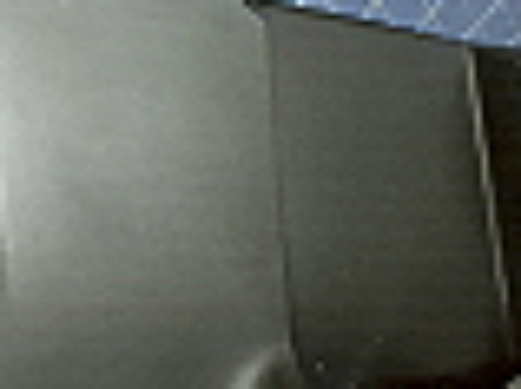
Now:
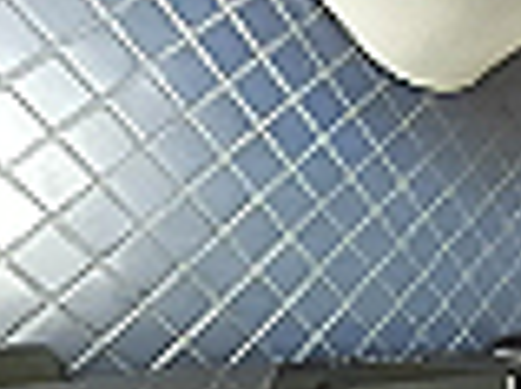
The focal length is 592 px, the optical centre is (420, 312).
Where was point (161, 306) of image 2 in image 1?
out of view
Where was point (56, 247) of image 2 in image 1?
out of view
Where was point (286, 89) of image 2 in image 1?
out of view
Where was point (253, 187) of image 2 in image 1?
out of view
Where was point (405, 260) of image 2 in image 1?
out of view
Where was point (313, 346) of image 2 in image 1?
hidden
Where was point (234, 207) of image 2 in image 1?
out of view
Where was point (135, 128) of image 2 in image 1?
out of view
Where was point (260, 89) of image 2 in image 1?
out of view
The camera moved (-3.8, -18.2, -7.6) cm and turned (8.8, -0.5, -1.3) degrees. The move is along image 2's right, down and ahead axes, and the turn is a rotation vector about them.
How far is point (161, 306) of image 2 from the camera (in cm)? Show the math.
Match in image 1: out of view, so can't triangulate
Estimated depth: about 57.1 cm
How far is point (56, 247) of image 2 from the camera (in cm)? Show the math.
Match in image 1: out of view, so can't triangulate
Estimated depth: about 52.0 cm
